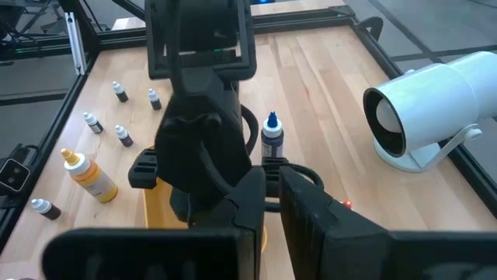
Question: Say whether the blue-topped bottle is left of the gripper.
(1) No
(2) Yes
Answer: (1)

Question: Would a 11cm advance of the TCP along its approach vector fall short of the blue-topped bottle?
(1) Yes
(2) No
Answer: (1)

